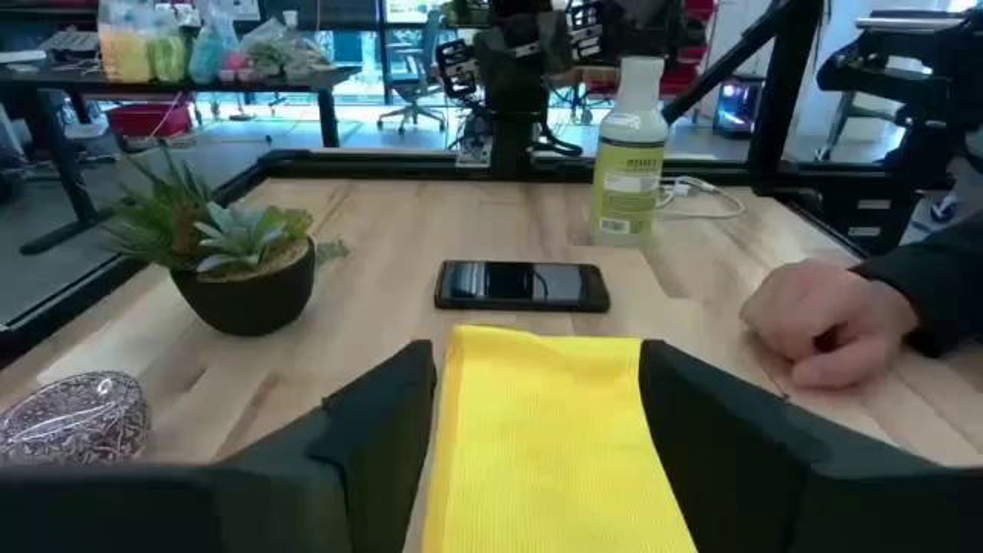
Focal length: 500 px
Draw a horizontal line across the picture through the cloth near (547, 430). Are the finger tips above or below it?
Above.

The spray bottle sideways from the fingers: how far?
4.8 in right.

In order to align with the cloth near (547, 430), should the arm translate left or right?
Right.

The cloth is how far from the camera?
12.1 in.

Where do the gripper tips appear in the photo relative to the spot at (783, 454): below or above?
Above.

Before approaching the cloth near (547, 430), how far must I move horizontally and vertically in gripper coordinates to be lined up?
0.9 in right, 5.4 in down.

